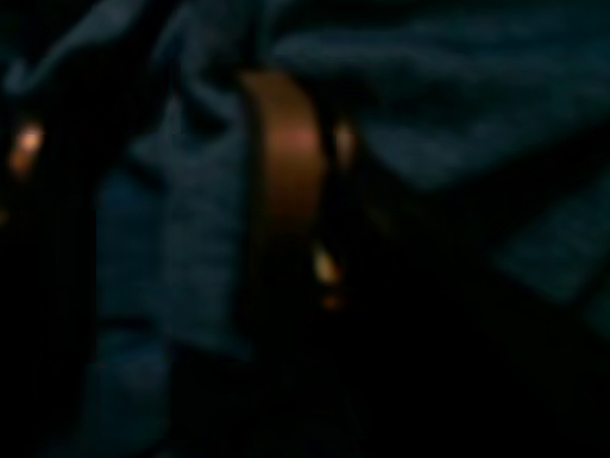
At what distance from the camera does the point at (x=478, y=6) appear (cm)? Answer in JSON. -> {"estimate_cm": 10.9}
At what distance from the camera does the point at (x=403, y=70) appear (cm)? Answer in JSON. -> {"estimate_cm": 10.1}
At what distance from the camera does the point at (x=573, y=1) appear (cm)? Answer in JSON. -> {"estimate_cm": 11.3}
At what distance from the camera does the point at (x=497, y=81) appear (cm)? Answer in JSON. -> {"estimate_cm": 10.3}
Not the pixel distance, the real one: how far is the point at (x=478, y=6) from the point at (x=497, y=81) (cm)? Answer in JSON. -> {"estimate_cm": 1.5}
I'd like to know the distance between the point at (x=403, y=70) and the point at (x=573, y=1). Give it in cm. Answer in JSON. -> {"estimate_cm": 3.4}
